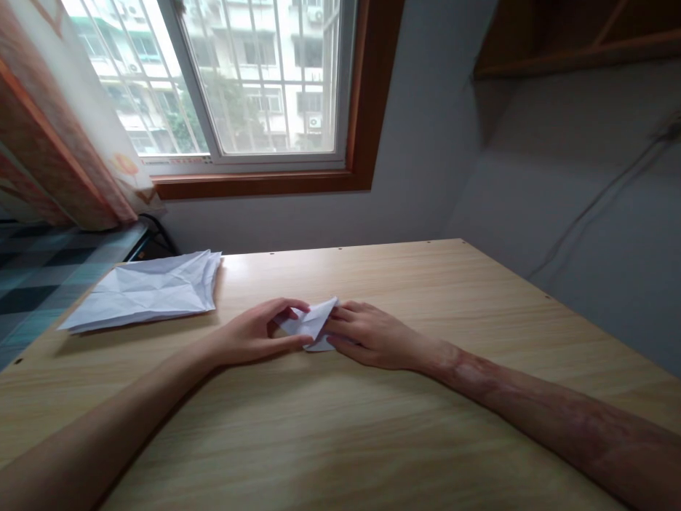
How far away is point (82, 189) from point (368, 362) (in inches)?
40.57

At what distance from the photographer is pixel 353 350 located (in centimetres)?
33.0

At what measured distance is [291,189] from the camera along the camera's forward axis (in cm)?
105.5

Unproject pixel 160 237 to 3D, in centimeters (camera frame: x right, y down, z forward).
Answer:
(-82.0, -11.1, 100.3)

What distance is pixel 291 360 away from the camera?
1.063 ft

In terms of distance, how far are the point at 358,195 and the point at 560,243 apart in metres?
0.819

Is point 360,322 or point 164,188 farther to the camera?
point 164,188

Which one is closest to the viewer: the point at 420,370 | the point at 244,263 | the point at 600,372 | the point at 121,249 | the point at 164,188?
the point at 420,370

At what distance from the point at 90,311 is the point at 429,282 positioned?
2.021 feet

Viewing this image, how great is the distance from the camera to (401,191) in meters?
1.160

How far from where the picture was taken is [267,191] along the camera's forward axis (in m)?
1.042

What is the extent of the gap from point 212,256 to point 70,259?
1.942ft

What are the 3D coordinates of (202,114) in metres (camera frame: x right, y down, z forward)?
(-0.527, -0.713, 0.850)

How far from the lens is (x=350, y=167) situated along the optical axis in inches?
41.99

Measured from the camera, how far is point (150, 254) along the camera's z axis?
859 mm

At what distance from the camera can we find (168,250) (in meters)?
1.041

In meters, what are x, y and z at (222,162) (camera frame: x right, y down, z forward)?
(-0.505, -0.525, 0.958)

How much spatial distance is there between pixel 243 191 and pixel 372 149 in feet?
2.023

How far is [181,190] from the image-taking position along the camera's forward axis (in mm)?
959

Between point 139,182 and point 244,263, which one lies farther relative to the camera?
point 139,182

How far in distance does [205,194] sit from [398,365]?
109.7 cm

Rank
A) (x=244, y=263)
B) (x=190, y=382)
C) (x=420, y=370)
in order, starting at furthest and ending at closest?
1. (x=244, y=263)
2. (x=420, y=370)
3. (x=190, y=382)

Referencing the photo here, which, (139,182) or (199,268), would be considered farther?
(139,182)
